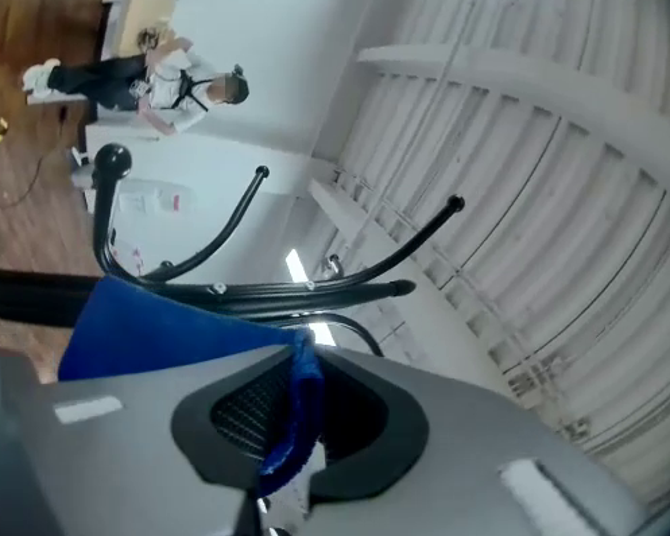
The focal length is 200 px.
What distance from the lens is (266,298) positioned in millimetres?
204

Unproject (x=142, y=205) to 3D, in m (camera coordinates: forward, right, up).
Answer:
(1.569, -2.081, 0.644)

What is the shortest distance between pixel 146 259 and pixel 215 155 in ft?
6.46

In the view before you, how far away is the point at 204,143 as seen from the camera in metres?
1.55

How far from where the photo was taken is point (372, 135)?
1.96 m

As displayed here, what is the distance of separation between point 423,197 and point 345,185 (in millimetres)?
1077

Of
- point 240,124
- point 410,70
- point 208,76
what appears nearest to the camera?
point 208,76

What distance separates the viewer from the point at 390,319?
1.91 meters

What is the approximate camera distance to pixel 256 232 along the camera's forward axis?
2855 millimetres

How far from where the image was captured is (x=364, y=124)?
2.03 metres

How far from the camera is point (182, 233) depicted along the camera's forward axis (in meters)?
2.31

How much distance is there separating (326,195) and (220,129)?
137.2cm

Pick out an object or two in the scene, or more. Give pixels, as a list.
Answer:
- blue cloth (161, 322)

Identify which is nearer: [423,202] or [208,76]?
[208,76]

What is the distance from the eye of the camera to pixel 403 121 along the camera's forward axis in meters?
1.63

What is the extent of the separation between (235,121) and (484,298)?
2707mm

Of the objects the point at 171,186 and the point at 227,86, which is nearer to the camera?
the point at 227,86

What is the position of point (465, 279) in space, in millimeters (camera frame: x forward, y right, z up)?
(1359, 929, -95)
